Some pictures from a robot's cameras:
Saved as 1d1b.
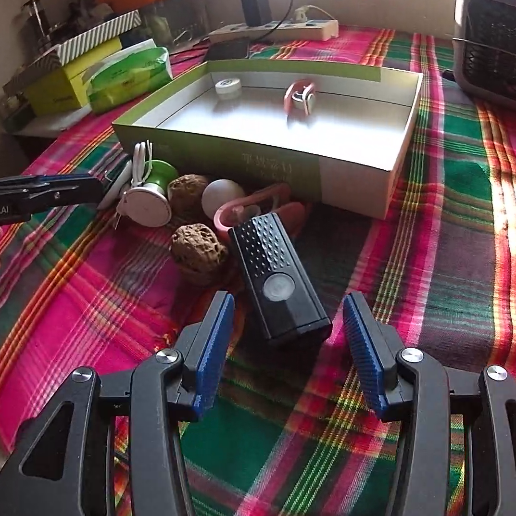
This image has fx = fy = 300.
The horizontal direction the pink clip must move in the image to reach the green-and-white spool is left.
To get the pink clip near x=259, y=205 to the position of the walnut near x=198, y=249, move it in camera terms 3 cm left, 2 cm down and 3 cm back.
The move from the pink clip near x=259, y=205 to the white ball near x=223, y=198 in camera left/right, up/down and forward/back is 2 cm left, 0 cm up and 0 cm forward.
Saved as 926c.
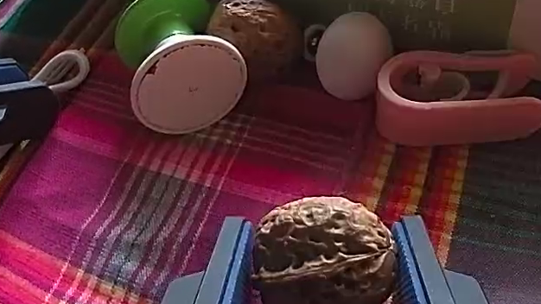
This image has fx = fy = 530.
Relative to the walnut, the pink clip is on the right in the image.
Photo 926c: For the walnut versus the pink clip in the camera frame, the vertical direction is down.
